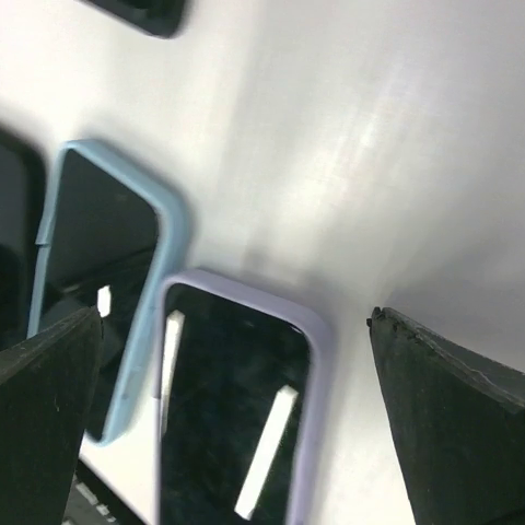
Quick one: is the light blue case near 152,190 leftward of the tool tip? Yes
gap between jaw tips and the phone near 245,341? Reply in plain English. From the end effector fingertips to the phone near 245,341 it is 1.3 in.
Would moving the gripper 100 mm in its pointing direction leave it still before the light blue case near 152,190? No
